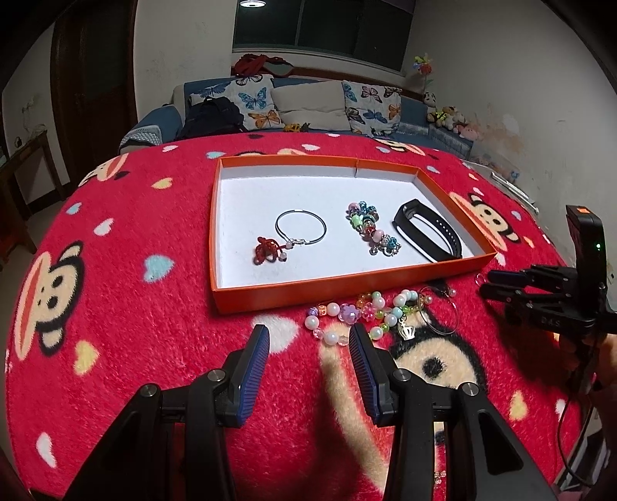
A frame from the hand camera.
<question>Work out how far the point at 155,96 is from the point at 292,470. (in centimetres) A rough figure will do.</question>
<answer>About 215 cm, straight-line.</answer>
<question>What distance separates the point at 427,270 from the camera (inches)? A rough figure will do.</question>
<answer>Roughly 7 in from the viewpoint.</answer>
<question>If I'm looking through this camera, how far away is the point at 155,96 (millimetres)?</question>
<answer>Maybe 1167 mm.</answer>
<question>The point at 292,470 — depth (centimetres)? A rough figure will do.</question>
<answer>The depth is 10 cm.</answer>
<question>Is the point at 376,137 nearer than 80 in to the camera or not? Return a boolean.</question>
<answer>True</answer>
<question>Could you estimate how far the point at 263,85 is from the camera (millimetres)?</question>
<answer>1283 mm.</answer>
